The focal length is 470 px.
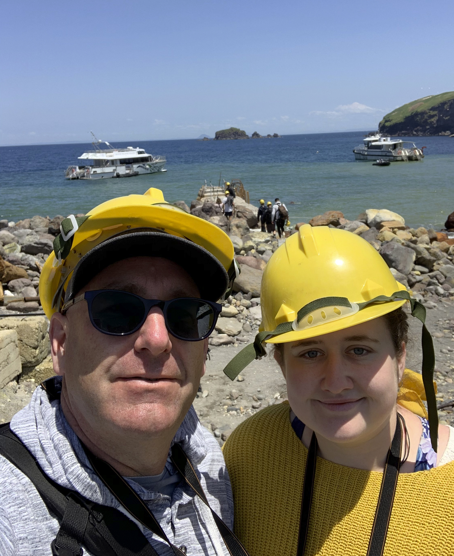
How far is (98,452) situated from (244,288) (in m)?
8.42

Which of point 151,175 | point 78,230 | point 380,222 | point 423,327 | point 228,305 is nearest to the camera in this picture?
point 78,230

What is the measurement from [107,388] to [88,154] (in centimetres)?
6114

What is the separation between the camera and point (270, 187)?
44.9 metres

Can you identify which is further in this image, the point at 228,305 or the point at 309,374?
the point at 228,305

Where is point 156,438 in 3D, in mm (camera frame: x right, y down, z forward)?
(-246, 557, 1646)

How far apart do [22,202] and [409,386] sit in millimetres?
41794

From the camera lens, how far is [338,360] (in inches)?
72.0

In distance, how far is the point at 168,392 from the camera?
167 centimetres

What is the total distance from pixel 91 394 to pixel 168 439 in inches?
13.0

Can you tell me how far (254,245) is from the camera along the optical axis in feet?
50.4

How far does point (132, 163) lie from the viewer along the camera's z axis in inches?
2282

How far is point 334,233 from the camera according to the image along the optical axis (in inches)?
84.0

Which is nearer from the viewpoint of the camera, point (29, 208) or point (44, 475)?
point (44, 475)

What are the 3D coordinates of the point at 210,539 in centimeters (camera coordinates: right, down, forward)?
(-6, 98, 177)

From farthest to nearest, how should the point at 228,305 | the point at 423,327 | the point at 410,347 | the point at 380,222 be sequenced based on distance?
the point at 380,222 > the point at 228,305 > the point at 410,347 > the point at 423,327

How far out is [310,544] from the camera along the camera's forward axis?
1.91 m

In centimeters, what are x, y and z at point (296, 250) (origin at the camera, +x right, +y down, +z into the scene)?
(31, -12, 211)

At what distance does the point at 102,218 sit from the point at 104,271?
0.21 metres

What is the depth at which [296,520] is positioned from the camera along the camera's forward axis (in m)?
1.99

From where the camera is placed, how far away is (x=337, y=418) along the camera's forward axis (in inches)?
71.4

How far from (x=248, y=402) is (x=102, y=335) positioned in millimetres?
4605
